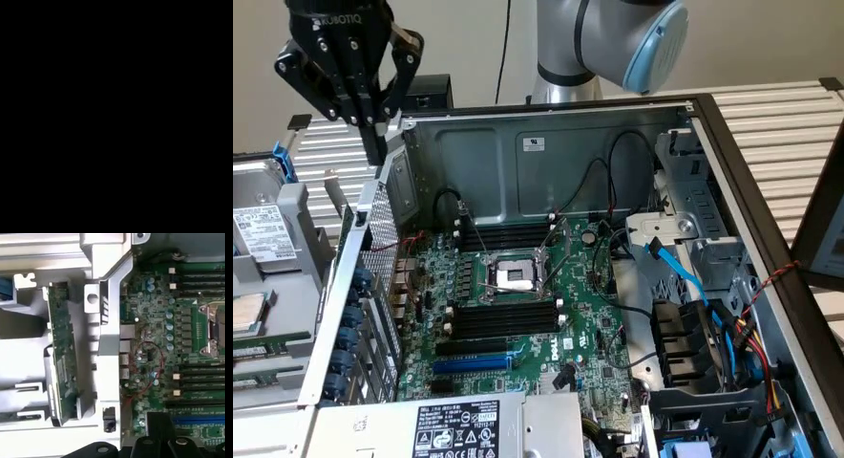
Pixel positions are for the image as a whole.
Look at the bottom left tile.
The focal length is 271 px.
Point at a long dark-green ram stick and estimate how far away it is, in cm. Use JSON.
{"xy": [64, 358], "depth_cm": 31.4}
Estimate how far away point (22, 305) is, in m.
0.355
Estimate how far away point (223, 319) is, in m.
0.362
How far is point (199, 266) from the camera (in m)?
0.365
